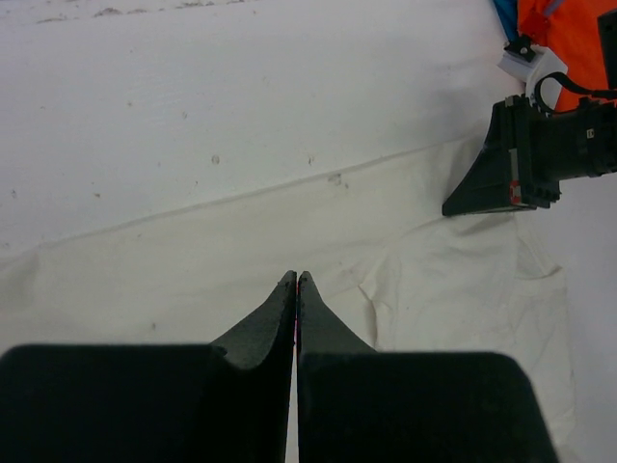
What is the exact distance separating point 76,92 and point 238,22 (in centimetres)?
15.7

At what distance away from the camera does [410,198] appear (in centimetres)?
39.6

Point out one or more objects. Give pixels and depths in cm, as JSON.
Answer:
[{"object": "flat cloth", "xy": [241, 241], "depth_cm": 32.6}, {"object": "orange shirt", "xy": [578, 40], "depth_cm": 45.5}]

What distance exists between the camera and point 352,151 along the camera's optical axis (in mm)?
380

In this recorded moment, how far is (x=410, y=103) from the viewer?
414mm

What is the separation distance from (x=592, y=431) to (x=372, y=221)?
38.6cm

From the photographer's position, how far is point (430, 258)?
393mm

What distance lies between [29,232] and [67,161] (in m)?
0.06

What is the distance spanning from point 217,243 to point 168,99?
0.13 m

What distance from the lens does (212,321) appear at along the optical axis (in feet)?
1.01

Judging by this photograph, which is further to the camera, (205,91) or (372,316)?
(372,316)

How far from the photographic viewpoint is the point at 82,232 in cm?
28.4

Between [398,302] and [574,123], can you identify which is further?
[398,302]

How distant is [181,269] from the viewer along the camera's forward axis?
12.02 inches

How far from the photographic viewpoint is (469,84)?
0.45m

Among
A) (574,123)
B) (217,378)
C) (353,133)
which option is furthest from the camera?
(353,133)

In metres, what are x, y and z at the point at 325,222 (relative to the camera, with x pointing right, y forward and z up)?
(0.010, 0.357, 0.012)

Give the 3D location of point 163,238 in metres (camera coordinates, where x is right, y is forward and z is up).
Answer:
(-0.123, 0.304, -0.003)
